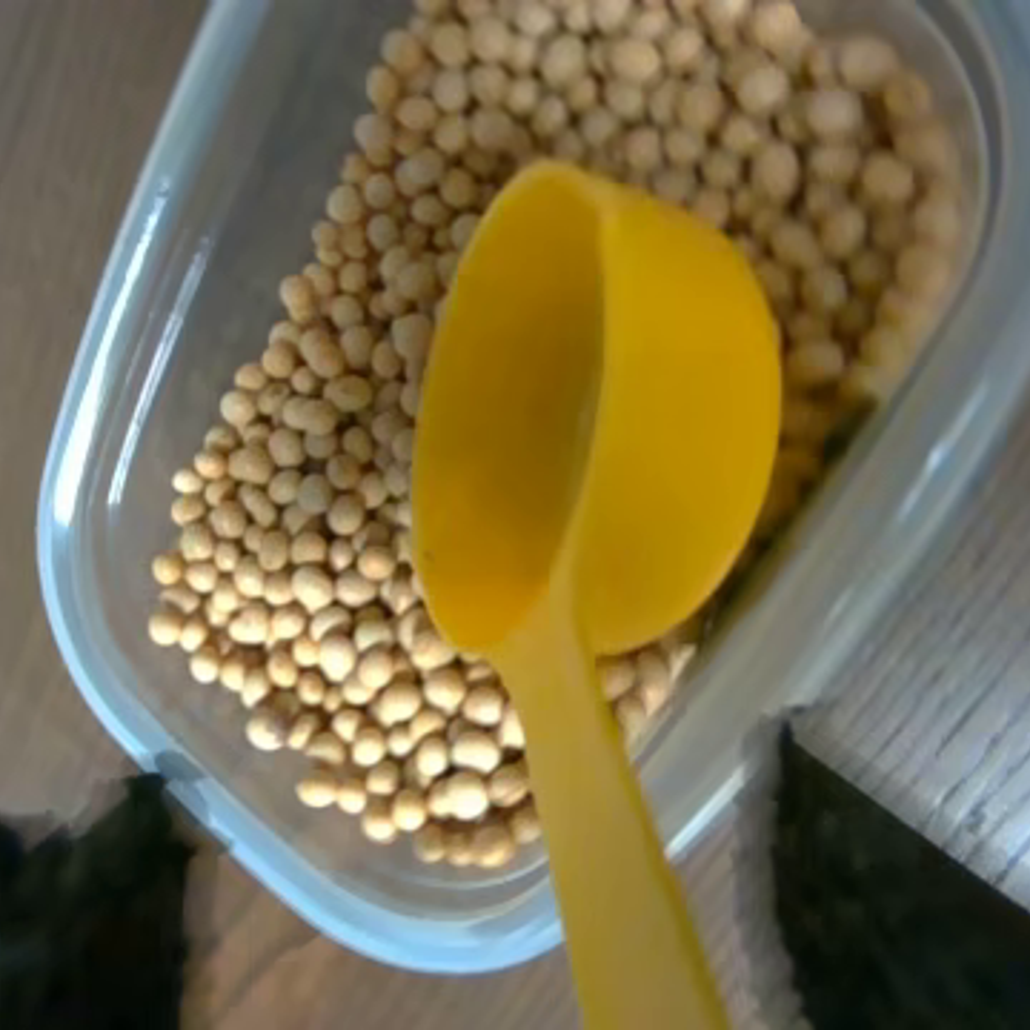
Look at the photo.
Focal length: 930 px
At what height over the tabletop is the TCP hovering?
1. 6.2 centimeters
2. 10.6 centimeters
2
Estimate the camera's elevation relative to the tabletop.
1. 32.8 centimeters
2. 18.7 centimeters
2
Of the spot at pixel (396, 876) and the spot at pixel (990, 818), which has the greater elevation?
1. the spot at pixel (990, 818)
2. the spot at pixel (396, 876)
2
